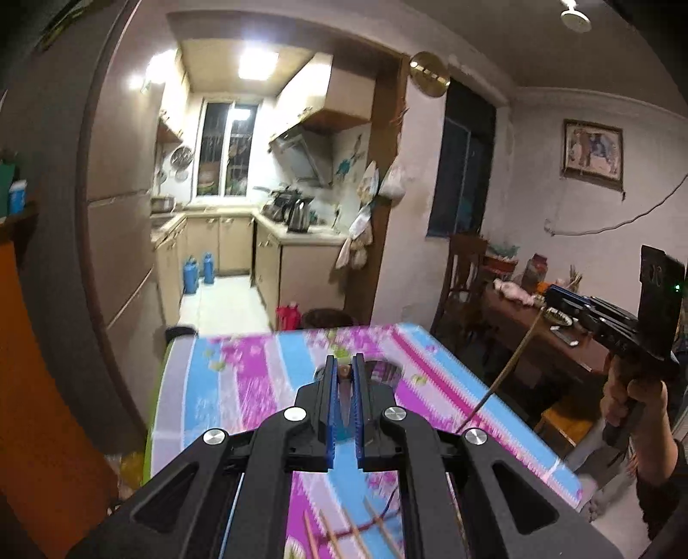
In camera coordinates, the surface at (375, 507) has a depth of 12 inches.
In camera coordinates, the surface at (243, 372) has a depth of 22 inches.
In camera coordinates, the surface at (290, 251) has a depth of 67 inches.
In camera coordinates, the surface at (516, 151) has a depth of 72 inches.
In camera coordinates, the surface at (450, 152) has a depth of 68 inches.
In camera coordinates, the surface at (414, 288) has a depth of 77 inches.
